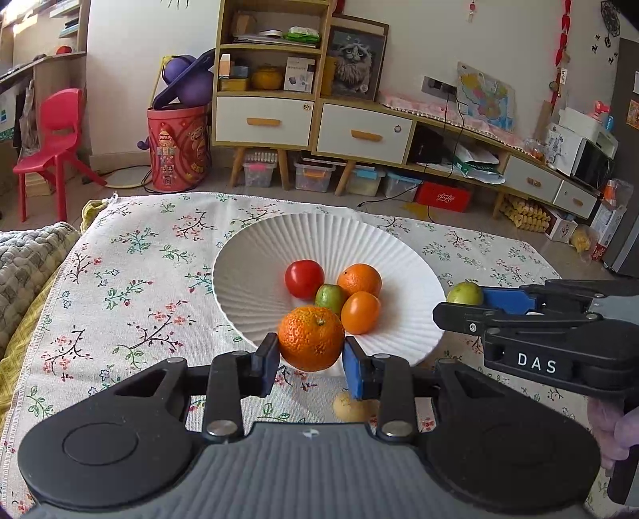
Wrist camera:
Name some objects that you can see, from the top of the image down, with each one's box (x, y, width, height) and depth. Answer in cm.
framed cat picture: [328, 15, 61, 86], 99.2 cm
red bucket: [147, 105, 64, 87], 104.0 cm
clear plastic storage box: [243, 150, 34, 37], 114.4 cm
clear plastic storage box: [294, 162, 42, 30], 120.3 cm
clear plastic storage box: [346, 167, 40, 29], 123.3 cm
clear plastic storage box: [385, 172, 37, 30], 125.7 cm
red box: [415, 182, 56, 30], 127.8 cm
white plate: [212, 214, 233, 151], 25.4 cm
red tomato: [285, 260, 39, 40], 26.5 cm
green fruit: [447, 281, 37, 25], 18.2 cm
green fruit: [315, 284, 33, 32], 25.0 cm
beige round fruit: [333, 391, 45, 31], 18.9 cm

